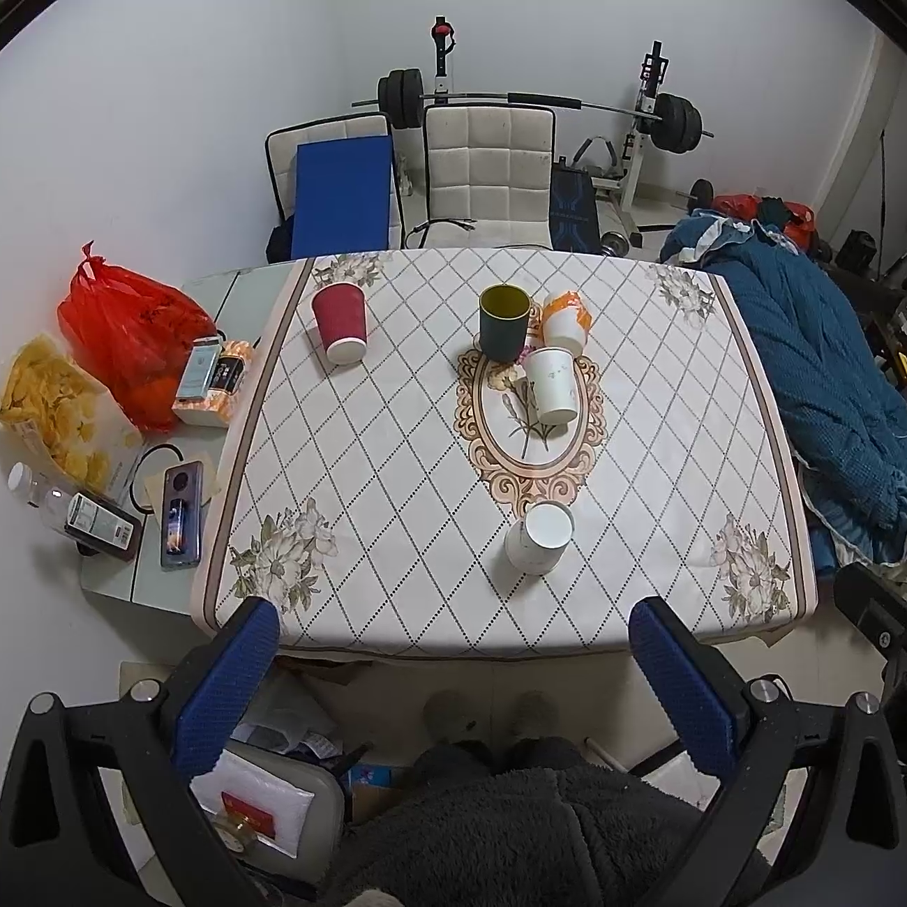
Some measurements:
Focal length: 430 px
Q: Turn the picture a quarter turn counterclockwise: would the orange-and-white cup @ (566, 319) be above or below the phone?
A: Above.
Q: Turn the photo upside down with a half-turn. Is the red cup @ (341, 323) then to the left or right of the dark cup @ (505, 323)?
A: Right.
Q: Which side of the phone is the white cup @ (540, 538) not on, right or left?
A: Left.
Q: Rotate the picture so its left edge becomes the top. Is the red cup @ (341, 323) now below or above the orange-and-white cup @ (566, 319)?
A: Above.
